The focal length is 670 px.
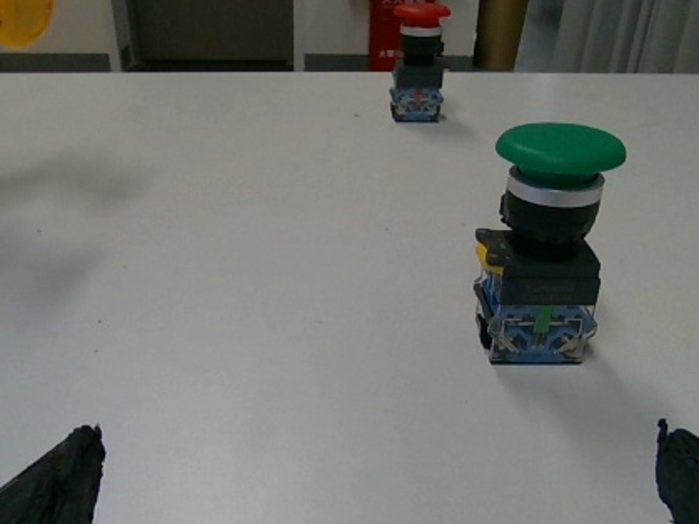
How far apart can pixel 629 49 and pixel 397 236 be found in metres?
1.407

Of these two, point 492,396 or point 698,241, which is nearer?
point 492,396

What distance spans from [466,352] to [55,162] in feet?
0.977

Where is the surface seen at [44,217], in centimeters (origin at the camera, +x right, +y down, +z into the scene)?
(-16.1, -2.3, 34.1)

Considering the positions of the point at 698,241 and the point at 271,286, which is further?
the point at 698,241

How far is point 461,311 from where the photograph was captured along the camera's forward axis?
0.893ft

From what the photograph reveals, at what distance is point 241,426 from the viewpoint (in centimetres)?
20.9

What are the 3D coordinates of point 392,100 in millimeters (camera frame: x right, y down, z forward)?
(31, -119, 500)

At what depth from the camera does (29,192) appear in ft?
1.213

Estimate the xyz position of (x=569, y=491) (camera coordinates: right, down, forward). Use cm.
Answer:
(6.4, 6.6, 19.1)

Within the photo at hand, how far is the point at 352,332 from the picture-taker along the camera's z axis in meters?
0.257

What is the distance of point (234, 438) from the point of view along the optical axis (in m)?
0.205

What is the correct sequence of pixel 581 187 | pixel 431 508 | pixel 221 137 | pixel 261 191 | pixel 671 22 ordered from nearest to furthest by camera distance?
pixel 431 508, pixel 581 187, pixel 261 191, pixel 221 137, pixel 671 22

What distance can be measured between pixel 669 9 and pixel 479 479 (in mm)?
1371

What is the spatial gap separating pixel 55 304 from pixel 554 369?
19.9 cm

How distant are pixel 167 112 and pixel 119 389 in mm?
331

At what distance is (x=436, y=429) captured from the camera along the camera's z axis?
0.695 feet

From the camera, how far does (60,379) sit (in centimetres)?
22.6

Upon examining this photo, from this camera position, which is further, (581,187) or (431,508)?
(581,187)

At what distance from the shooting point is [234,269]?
0.981 feet

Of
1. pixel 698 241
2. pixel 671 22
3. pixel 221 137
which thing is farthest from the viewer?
pixel 671 22

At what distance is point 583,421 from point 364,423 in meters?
0.072

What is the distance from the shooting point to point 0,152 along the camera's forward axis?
0.425m
